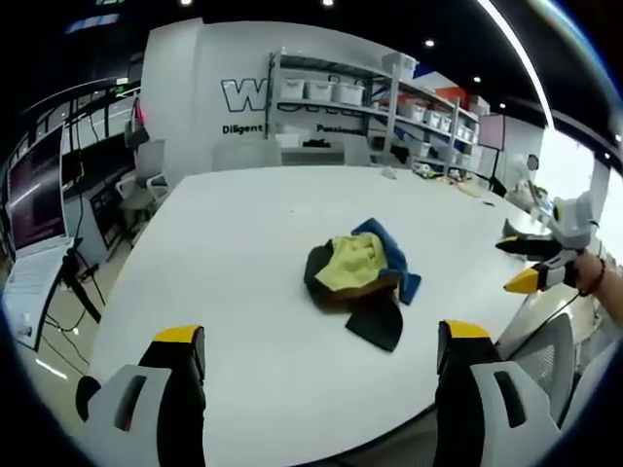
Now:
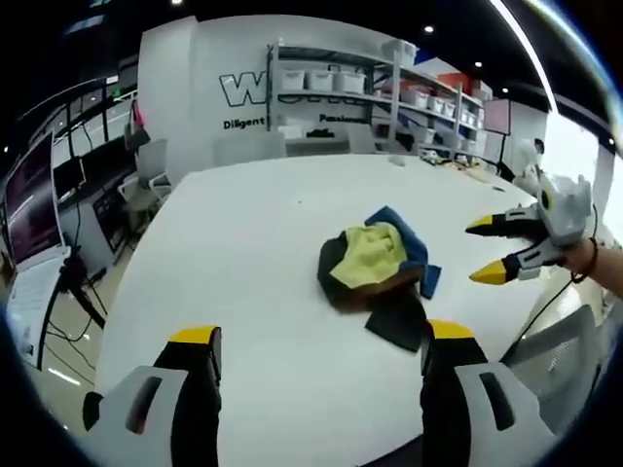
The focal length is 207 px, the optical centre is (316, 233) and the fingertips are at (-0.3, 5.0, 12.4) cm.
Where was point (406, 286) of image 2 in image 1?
[385, 291]
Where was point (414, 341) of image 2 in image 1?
[391, 342]
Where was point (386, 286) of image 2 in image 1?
[366, 291]
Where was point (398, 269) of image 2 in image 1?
[377, 275]
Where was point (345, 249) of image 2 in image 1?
[330, 256]
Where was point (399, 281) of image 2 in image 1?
[378, 287]
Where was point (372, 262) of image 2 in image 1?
[354, 268]
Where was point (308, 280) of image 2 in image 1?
[294, 283]
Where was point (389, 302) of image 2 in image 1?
[369, 305]
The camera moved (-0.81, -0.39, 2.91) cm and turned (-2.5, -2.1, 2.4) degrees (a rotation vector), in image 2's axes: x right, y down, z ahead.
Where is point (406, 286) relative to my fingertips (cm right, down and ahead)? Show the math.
Same point in image 1: (385, 291)
Lens distortion: too large to triangulate
Depth ≈ 29.2 cm
Right of the camera ≈ 14.0 cm
Down from the camera ≈ 8.2 cm
From the fingertips = (right, down, depth) - fingertips = (14.0, 8.2, 29.2) - (-0.3, 5.0, 12.4) = (14.3, 3.2, 16.8) cm
Between the fingers? no
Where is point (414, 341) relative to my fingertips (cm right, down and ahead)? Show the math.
Same point in image 1: (391, 342)
Lens distortion: too large to triangulate
Depth ≈ 23.1 cm
Right of the camera ≈ 13.4 cm
Down from the camera ≈ 14.8 cm
From the fingertips = (right, down, depth) - fingertips = (13.4, 14.8, 23.1) - (-0.3, 5.0, 12.4) = (13.7, 9.8, 10.7) cm
Between the fingers? no
